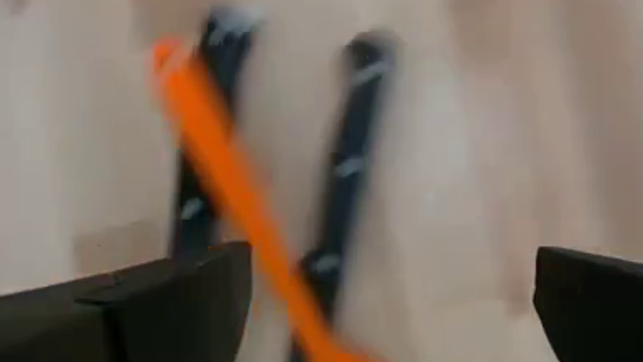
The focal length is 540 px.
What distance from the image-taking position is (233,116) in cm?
23.3

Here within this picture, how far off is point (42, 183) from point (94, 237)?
0.032 m

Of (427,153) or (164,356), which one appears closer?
(164,356)

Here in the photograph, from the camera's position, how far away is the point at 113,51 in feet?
0.776

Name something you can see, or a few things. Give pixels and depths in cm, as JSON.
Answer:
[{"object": "orange spatula", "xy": [245, 206], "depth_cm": 22.1}]

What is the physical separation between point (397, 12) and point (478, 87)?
4.8 cm

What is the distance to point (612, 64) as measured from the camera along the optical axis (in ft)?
0.765

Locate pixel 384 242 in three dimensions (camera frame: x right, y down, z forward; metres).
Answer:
(0.027, 0.026, 0.230)

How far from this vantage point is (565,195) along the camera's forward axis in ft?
0.755

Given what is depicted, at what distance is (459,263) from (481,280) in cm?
1.2

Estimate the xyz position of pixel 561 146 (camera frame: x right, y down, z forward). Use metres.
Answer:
(0.104, -0.015, 0.231)

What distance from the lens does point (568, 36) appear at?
23.4 centimetres

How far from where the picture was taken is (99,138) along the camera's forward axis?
9.22 inches

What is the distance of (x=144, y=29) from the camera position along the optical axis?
237mm

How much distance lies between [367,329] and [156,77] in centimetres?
13.9

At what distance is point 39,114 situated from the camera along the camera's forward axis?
235 millimetres
